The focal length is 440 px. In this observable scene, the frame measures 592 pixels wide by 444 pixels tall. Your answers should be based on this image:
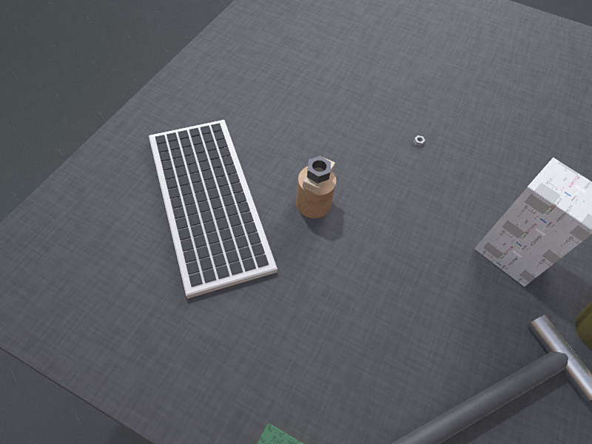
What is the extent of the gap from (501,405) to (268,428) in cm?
28.4

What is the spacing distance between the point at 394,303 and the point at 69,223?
0.493 meters

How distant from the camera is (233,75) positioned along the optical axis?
0.840 meters

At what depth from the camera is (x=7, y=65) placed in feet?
6.732

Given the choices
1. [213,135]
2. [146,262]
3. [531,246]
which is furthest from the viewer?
[213,135]

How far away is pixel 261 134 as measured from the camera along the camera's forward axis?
765 mm

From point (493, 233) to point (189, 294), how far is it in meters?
0.434

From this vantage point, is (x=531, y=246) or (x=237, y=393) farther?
(x=531, y=246)

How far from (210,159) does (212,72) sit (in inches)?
8.94

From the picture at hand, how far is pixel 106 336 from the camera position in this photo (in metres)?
0.569

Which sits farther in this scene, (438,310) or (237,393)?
(438,310)

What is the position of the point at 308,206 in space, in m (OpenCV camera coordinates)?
(0.018, -0.023, 0.657)

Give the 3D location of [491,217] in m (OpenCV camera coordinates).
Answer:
(0.314, -0.007, 0.700)

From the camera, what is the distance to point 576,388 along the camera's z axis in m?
0.557

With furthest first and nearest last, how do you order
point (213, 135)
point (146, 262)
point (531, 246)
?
1. point (213, 135)
2. point (146, 262)
3. point (531, 246)

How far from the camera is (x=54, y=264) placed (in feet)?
2.026

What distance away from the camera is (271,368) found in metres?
0.560

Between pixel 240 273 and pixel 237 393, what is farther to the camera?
pixel 240 273

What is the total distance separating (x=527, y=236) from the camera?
57.7cm

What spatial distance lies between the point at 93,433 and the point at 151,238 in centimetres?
94.6

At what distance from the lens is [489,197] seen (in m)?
0.720

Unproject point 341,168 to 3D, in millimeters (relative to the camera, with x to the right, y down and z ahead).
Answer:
(77, -91, 736)

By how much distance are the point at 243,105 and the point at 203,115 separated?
2.95 inches
